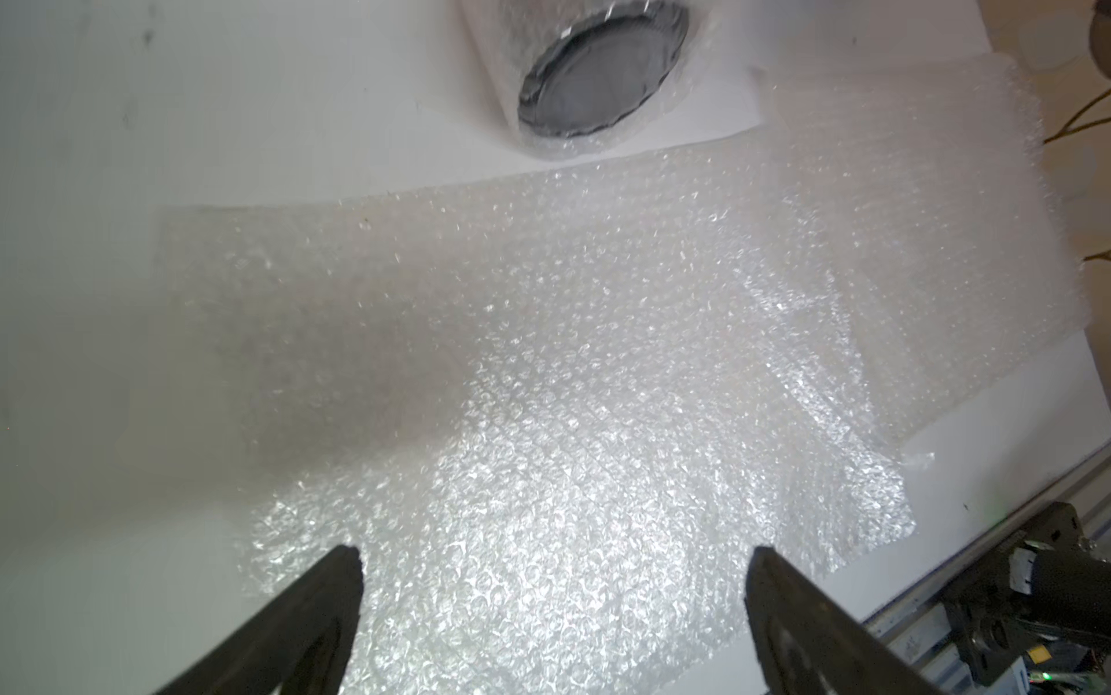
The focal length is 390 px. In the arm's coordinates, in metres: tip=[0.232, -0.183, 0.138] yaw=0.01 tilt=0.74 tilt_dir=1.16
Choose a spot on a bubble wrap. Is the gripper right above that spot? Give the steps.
Bubble wrap: at (557, 389)
Where the gripper would land: (475, 489)
Offset right in the picture ~ 0.046 m
Offset up in the picture ~ 0.052 m
Picture right, in the arm's axes = (cos(yaw), sin(yaw)) = (cos(0.01), sin(0.01)) = (1.000, 0.010)
Picture up, in the arm's axes = (-sin(yaw), cos(yaw)) = (-0.010, 1.000)
Move = offset right * picture right + offset up * picture up = 0.046 * (1.000, 0.010) + 0.052 * (-0.010, 1.000) = (0.045, 0.052) m
Goal = tip + move = (0.232, -0.183) + (0.045, 0.052) = (0.277, -0.131) m
Length of the move = sqrt(0.045**2 + 0.052**2) = 0.069 m
Lined up (within 0.02 m)? 0.069 >= 0.02, so no
